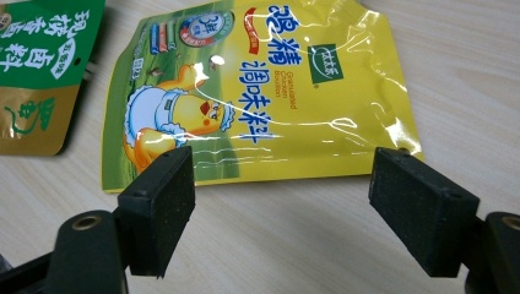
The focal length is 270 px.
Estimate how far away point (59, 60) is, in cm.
22.6
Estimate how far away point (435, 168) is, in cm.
14.7
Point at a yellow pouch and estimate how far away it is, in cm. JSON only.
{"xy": [270, 92], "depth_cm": 16.5}
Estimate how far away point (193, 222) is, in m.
0.16
